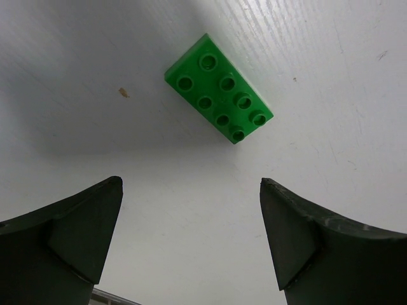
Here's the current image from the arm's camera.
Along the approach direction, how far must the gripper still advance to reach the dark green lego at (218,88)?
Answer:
3.5 cm
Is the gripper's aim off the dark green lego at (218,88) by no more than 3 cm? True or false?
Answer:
False
